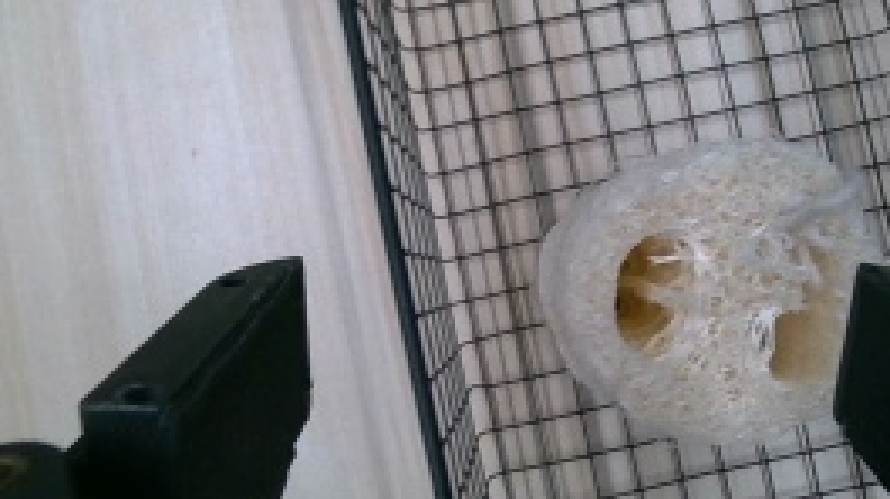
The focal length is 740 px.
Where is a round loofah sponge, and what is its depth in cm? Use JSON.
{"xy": [702, 254], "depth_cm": 14.1}
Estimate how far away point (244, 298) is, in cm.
8.3
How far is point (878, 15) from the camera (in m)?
0.22
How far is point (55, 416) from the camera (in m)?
0.23
